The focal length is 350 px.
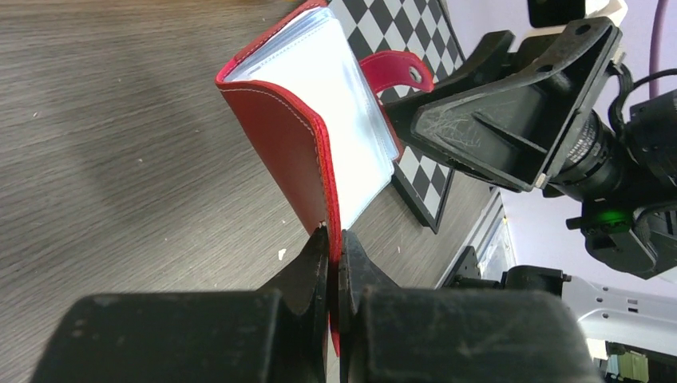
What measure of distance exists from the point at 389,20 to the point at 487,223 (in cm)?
43.6

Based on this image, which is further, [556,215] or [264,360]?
[556,215]

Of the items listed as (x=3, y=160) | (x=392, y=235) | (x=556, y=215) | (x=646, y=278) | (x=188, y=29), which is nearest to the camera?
(x=3, y=160)

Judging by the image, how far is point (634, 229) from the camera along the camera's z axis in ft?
0.819

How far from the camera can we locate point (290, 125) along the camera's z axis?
0.408 ft

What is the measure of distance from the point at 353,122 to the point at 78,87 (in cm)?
15.9

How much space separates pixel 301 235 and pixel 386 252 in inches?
5.37

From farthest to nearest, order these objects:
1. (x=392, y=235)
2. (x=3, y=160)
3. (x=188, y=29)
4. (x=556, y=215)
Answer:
(x=556, y=215), (x=392, y=235), (x=188, y=29), (x=3, y=160)

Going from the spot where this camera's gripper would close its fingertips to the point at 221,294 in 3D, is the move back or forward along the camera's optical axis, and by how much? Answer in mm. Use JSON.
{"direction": "back", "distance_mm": 116}

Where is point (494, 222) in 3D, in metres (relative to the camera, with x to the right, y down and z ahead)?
(0.318, 0.061, 0.700)

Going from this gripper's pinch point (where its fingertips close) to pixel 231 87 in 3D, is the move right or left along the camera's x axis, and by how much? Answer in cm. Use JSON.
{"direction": "left", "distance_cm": 3.9}

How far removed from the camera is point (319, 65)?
162mm

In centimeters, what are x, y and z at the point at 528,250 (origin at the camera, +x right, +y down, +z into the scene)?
(41.8, 12.9, 75.2)

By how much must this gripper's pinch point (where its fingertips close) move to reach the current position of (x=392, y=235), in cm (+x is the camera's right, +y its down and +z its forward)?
(6.9, 3.5, 27.2)

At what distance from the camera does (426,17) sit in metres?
0.486

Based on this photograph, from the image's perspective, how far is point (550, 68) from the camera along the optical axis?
17.9 centimetres

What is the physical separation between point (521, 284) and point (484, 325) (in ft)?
1.580

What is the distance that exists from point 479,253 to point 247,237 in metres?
0.493

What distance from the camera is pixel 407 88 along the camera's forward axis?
1.404ft

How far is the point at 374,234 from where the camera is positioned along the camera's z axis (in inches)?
15.58

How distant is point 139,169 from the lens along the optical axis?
0.215 meters

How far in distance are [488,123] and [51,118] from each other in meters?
0.234

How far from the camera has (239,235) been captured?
0.870 feet

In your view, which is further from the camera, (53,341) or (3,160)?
(3,160)

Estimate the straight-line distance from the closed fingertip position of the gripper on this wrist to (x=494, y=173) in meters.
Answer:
0.099

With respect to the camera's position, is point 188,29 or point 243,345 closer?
point 243,345

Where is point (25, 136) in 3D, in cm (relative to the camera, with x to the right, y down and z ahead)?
(-16.2, -2.9, 17.6)
